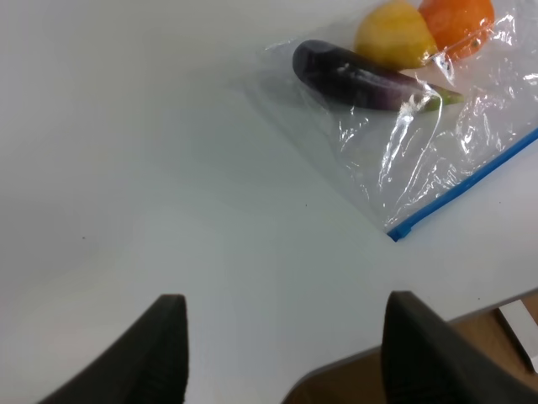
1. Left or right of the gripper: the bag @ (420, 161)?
Right.
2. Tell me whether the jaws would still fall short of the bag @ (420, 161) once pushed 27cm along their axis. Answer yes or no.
Yes.
